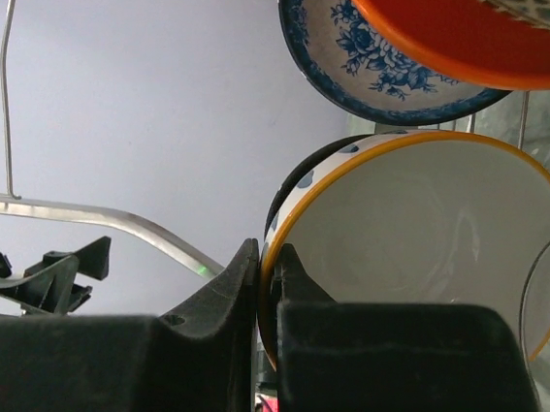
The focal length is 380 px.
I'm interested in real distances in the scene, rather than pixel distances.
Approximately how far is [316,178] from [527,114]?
0.526 ft

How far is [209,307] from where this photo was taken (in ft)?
0.273

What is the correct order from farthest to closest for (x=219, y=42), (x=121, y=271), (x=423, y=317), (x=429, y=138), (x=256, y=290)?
(x=121, y=271) > (x=219, y=42) > (x=429, y=138) > (x=256, y=290) > (x=423, y=317)

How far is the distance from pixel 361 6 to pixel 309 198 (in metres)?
0.057

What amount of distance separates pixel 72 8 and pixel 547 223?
878 mm

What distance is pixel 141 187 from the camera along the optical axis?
0.855 m

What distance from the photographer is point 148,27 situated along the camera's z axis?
755 millimetres

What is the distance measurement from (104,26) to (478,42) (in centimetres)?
83.0

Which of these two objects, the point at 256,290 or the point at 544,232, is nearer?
the point at 256,290

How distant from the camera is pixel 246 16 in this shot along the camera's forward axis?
2.446 feet

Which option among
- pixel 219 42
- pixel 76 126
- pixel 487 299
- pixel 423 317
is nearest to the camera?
pixel 423 317

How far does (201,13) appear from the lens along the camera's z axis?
74.5 centimetres

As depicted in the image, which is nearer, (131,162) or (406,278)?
(406,278)

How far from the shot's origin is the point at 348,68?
0.662 ft

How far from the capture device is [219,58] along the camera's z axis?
77.0cm

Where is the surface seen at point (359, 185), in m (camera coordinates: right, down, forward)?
(0.032, -0.008, 0.144)

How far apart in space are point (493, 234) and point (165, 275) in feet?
2.821

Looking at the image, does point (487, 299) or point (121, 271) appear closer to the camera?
point (487, 299)

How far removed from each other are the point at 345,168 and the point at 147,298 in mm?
913

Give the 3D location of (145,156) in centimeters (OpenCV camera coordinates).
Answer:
(-28.0, -10.7, 83.4)

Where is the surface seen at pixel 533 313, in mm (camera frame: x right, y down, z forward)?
(109, 45, 156)

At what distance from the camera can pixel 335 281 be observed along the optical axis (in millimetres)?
161

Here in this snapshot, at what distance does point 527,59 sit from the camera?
90mm
